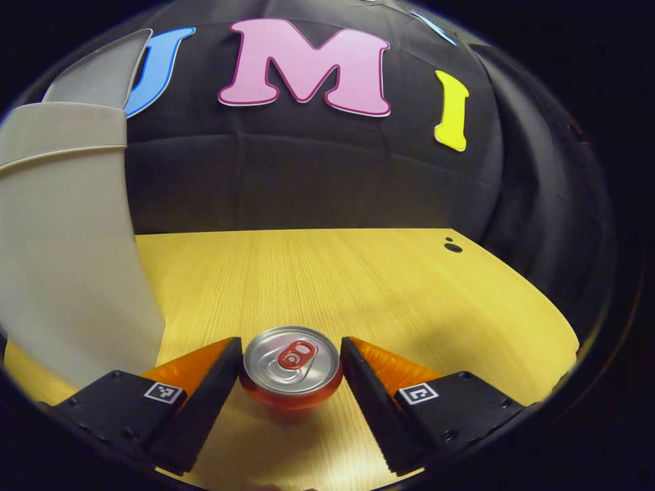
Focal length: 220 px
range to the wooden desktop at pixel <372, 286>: 367 millimetres
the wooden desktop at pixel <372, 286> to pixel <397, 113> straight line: 433 millimetres
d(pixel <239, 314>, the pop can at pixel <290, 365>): 195 millimetres
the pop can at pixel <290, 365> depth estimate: 109 millimetres
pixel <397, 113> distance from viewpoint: 401 millimetres
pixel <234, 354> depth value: 114 millimetres
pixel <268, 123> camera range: 359 millimetres
